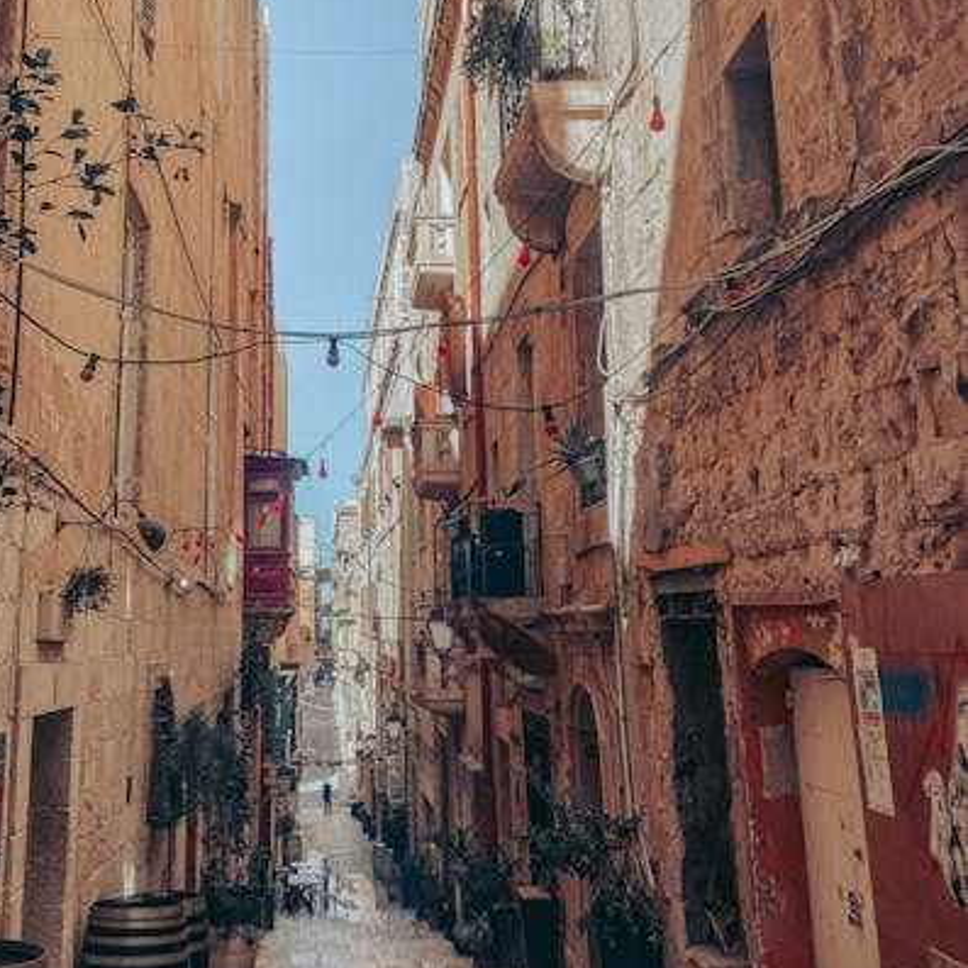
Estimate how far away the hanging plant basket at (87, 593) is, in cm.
700.8
